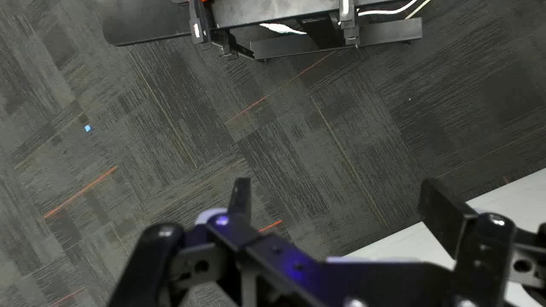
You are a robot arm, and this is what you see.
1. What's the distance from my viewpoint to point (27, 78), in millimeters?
approx. 1773mm
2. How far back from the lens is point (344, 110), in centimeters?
approx. 135.8cm
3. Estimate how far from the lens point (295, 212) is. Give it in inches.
approx. 58.2in
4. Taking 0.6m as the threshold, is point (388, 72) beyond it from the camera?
yes
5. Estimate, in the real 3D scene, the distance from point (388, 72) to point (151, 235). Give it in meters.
approx. 1.348m
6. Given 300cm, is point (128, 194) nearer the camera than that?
yes
